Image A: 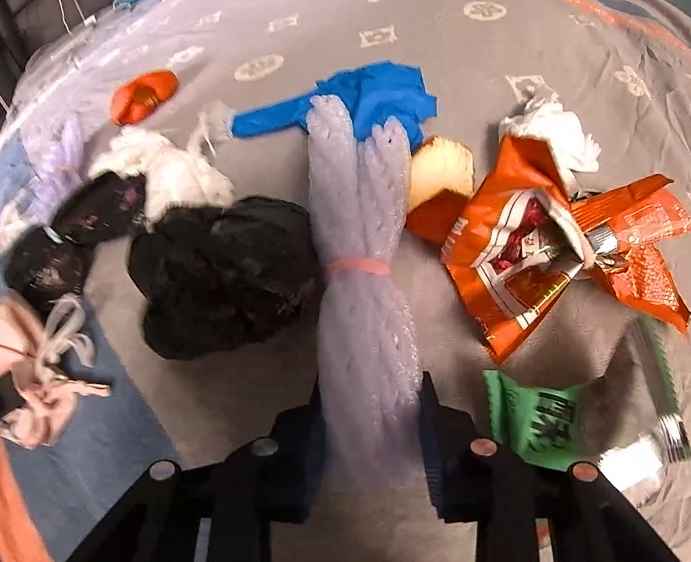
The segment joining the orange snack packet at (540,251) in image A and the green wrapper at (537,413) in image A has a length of 5.8 cm.
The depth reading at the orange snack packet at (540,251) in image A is 11.1 cm.
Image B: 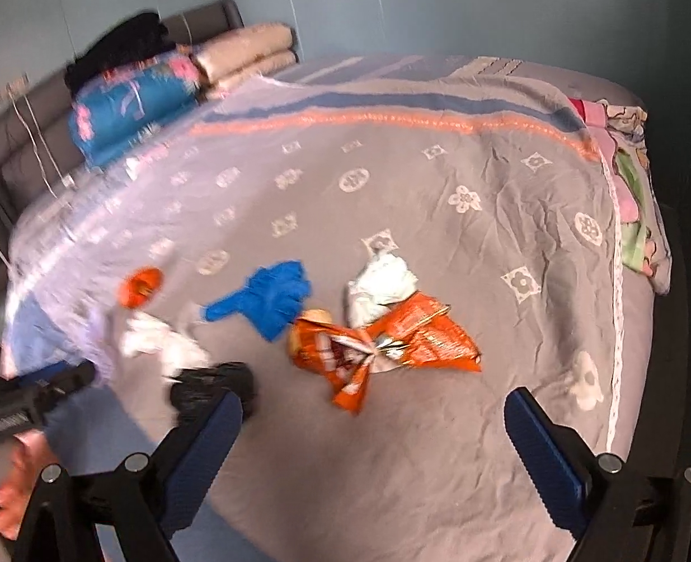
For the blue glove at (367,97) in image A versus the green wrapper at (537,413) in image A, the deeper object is the blue glove.
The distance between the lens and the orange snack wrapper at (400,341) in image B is 25.1 cm.
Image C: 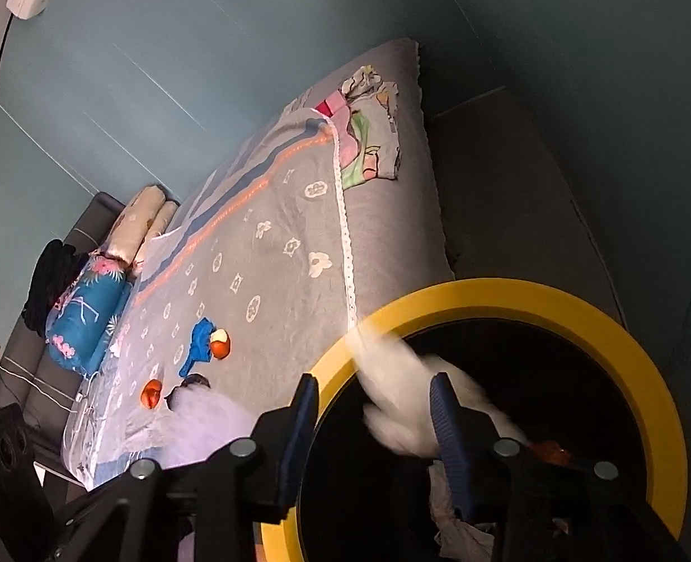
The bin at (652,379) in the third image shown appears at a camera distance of 11.2 cm.
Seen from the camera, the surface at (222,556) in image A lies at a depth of 4.4 cm.
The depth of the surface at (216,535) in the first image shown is 4.9 cm.
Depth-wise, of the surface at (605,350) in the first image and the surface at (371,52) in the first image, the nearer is the surface at (605,350) in the first image.
